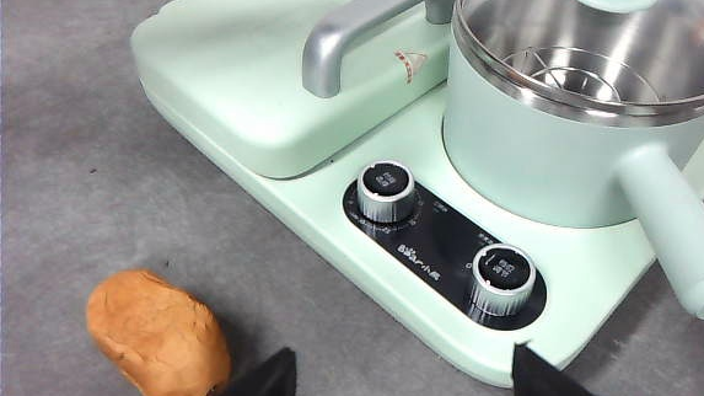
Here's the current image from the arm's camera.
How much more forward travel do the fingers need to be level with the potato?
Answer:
Approx. 14.0 centimeters
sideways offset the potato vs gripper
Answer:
12.3 centimeters left
